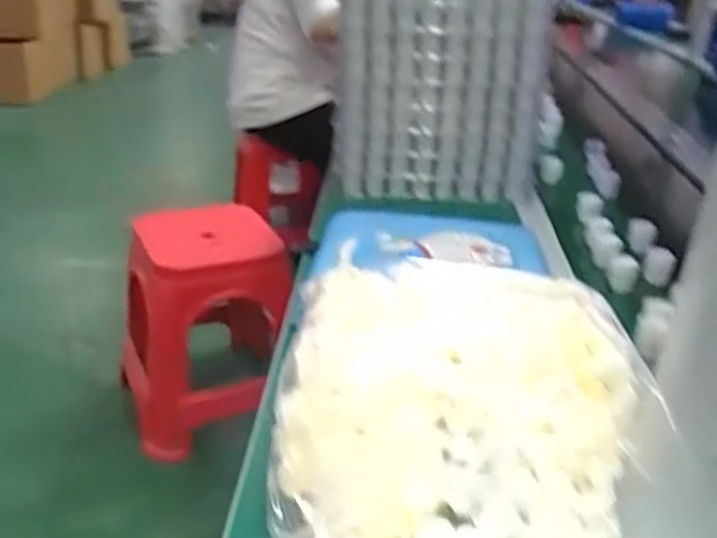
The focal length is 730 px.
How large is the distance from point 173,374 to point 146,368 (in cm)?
6.6

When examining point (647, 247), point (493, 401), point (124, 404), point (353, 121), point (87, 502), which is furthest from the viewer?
point (124, 404)

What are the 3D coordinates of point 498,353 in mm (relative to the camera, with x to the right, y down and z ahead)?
(119, 72, 622)

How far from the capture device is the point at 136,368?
1628 mm

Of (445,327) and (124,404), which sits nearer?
(445,327)

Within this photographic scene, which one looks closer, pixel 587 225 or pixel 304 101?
pixel 587 225

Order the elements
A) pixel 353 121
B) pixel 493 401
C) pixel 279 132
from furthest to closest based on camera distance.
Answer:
pixel 279 132, pixel 353 121, pixel 493 401

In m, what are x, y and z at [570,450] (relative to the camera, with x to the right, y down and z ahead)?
(0.164, 0.141, 0.566)

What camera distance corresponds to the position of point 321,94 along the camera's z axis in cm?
225.3

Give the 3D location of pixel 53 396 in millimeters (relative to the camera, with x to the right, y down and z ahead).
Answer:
(-698, 292, 1674)

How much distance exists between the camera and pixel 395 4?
1.05m

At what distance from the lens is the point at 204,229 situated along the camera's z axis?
164.7 centimetres

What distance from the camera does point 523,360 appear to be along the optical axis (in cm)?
61.3

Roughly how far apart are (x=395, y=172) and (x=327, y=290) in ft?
1.65

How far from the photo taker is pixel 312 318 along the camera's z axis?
64.9cm

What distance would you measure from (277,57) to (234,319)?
932mm

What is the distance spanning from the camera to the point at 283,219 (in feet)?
9.19

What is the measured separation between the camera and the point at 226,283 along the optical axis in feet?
4.97

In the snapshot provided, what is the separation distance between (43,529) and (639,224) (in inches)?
48.82

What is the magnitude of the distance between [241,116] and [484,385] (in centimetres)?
181.5

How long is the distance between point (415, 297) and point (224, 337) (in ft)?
4.31

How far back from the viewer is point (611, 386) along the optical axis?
59.3cm

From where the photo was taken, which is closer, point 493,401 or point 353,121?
point 493,401
